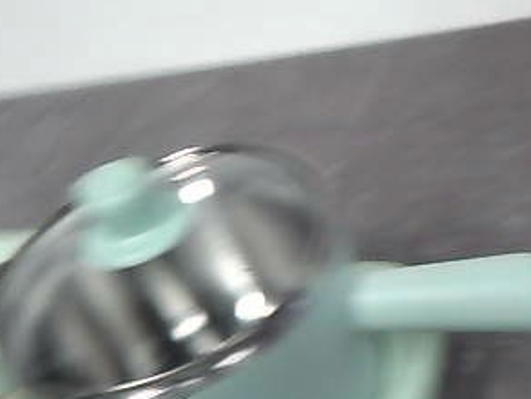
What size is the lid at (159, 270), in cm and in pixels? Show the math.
Physical size: about 14.9 cm
Endpoints: (6, 364), (314, 175)
Size in the image = sqrt((314 - 6)^2 + (364 - 175)^2) = 361 px
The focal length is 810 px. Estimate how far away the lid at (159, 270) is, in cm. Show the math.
Depth = focal length * physical size / size in the image = 810 * 14.9 / 361 = 33.4 cm
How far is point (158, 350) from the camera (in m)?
0.327
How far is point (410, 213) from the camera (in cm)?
55.6
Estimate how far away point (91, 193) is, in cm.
32.9
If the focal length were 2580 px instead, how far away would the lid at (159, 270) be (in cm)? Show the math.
Depth = focal length * physical size / size in the image = 2580 * 14.9 / 361 = 106.5 cm
